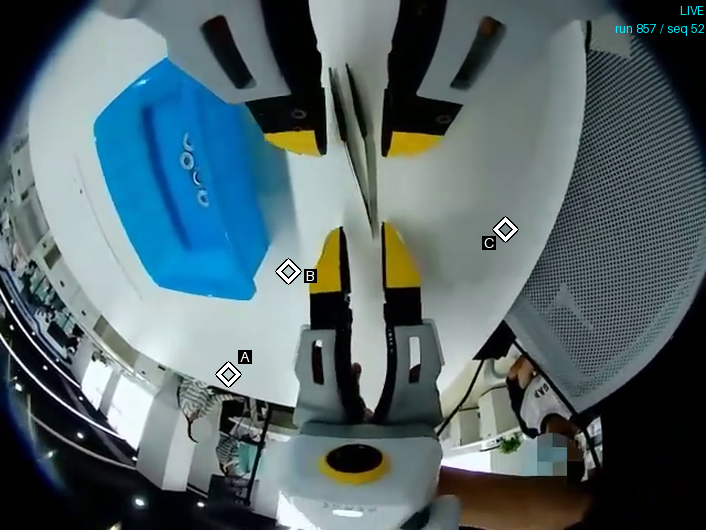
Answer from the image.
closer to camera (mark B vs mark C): mark C
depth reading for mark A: 463 mm
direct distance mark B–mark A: 443 mm
